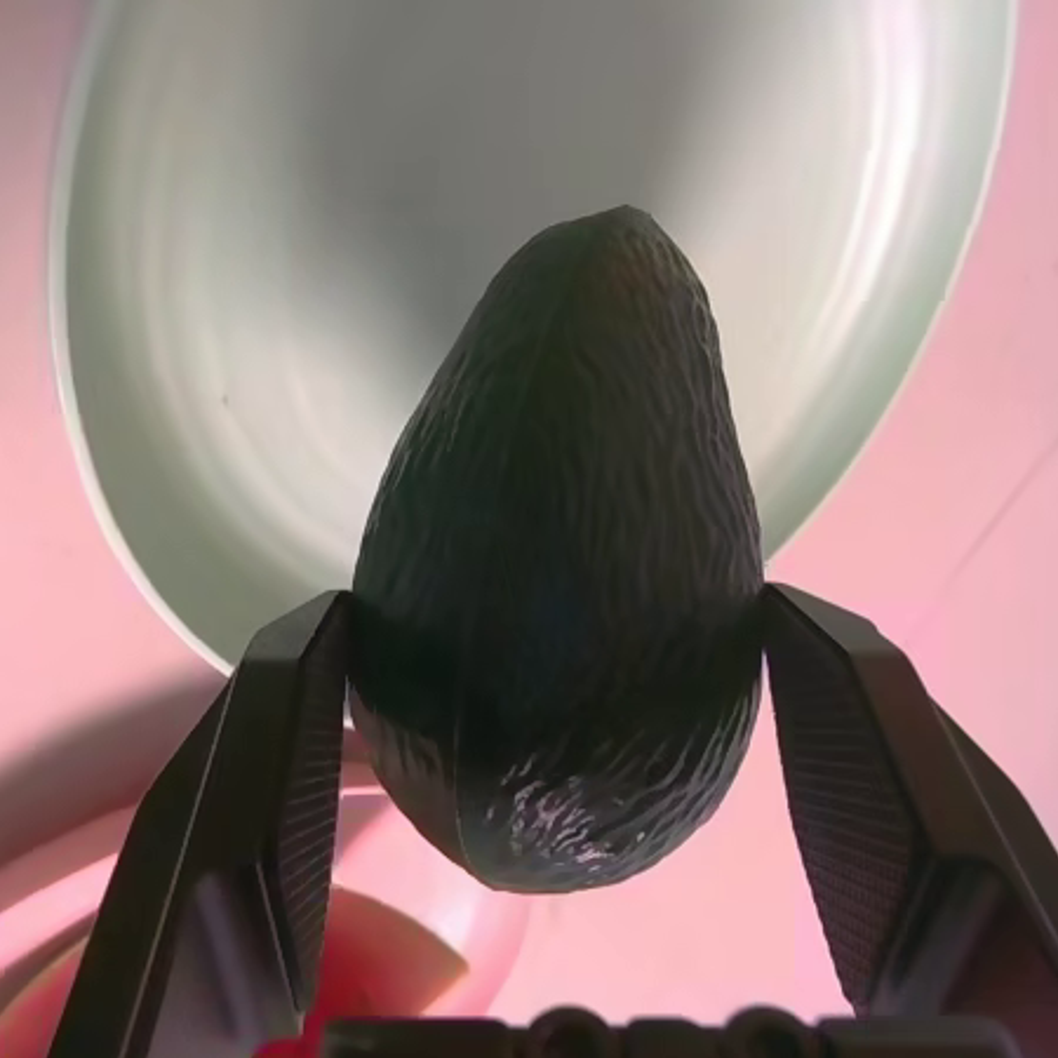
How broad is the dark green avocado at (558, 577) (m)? 0.051 meters.
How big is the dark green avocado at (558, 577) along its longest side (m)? 0.084 meters.
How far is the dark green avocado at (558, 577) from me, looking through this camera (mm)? 102 millimeters.
